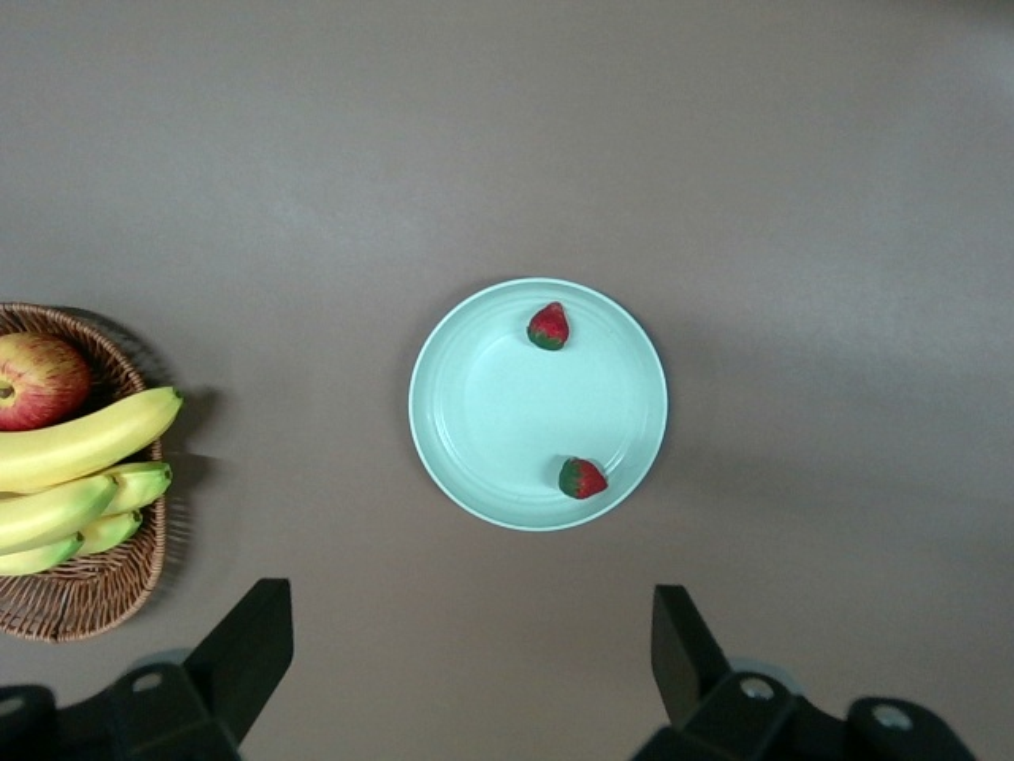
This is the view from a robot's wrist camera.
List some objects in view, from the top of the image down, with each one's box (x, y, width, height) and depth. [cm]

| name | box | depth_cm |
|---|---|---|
| light blue plate | [409, 277, 258, 254] | 49.6 |
| red strawberry | [528, 301, 41, 49] | 45.6 |
| brown wicker basket | [0, 303, 166, 339] | 52.2 |
| red apple | [0, 333, 90, 98] | 43.5 |
| yellow banana | [0, 387, 182, 106] | 42.5 |
| red strawberry | [559, 457, 48, 42] | 48.0 |
| yellow banana | [101, 461, 72, 54] | 45.4 |
| yellow banana | [0, 476, 117, 80] | 42.1 |
| yellow banana | [74, 511, 69, 45] | 47.0 |
| yellow banana | [0, 533, 84, 43] | 44.5 |

